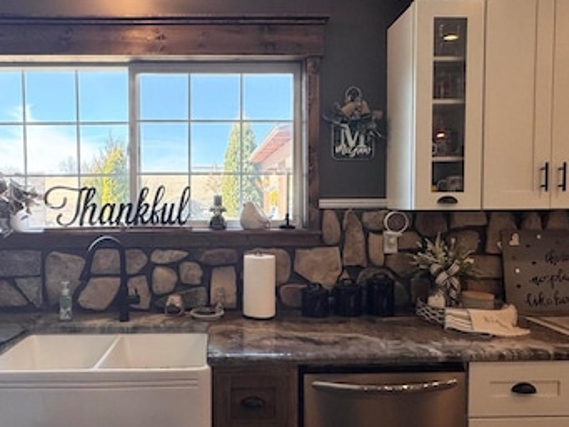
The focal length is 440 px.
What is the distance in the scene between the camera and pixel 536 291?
240 centimetres

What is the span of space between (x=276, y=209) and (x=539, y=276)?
4.45 feet

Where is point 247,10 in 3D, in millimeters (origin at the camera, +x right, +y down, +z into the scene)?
(-203, -1023, 2230)

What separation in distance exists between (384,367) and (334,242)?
0.73m

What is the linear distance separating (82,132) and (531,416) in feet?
7.87

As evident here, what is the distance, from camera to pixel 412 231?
238 cm

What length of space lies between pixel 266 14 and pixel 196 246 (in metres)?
1.21

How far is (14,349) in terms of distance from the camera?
1725mm

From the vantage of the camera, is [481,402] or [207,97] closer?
[481,402]

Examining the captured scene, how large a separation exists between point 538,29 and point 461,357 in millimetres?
1437

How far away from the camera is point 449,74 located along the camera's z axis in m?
2.10

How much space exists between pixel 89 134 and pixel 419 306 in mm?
1898

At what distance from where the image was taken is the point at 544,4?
207 cm

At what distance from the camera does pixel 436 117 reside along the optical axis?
6.97 ft

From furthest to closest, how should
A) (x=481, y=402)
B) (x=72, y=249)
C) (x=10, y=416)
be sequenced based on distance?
1. (x=72, y=249)
2. (x=481, y=402)
3. (x=10, y=416)

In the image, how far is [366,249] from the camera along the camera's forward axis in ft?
7.71

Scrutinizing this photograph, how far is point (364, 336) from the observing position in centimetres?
192

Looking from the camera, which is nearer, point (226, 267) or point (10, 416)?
point (10, 416)

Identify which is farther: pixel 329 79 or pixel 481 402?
pixel 329 79

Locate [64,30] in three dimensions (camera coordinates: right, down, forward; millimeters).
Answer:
(-1103, -907, 2066)

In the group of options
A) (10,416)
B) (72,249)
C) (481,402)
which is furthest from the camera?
(72,249)

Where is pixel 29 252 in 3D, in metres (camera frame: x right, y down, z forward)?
(-1.31, 0.20, 2.08)

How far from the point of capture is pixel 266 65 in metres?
2.34
